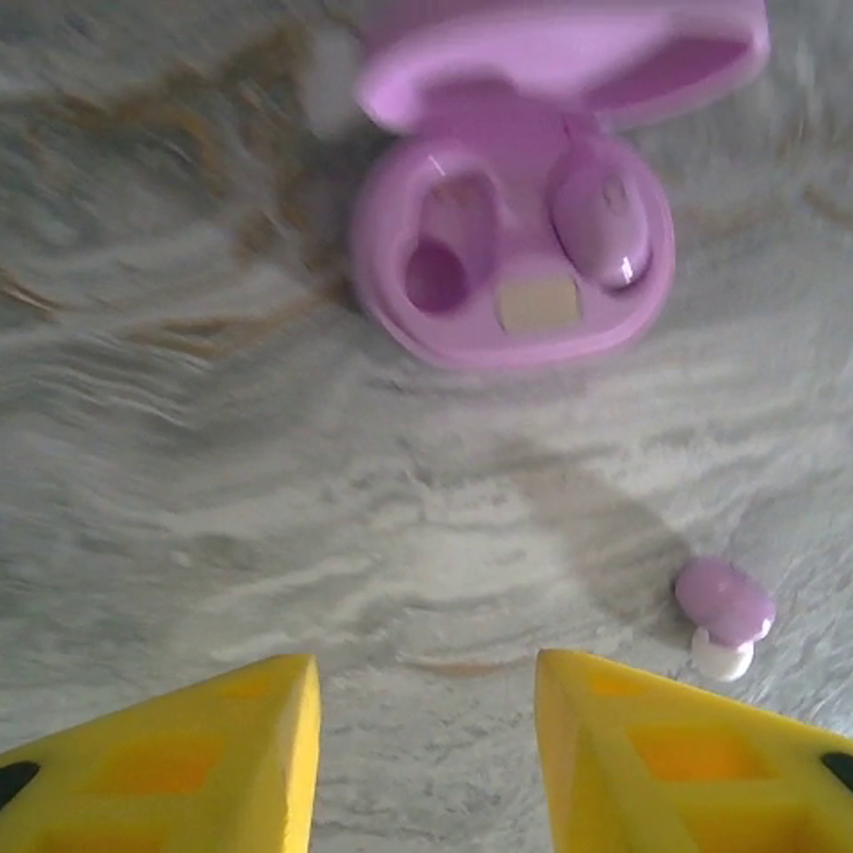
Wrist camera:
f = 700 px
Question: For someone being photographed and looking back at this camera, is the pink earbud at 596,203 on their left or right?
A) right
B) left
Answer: B) left

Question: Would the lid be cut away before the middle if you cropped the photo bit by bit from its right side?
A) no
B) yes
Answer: B) yes

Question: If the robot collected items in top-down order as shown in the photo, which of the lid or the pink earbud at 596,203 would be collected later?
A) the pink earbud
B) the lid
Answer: A) the pink earbud

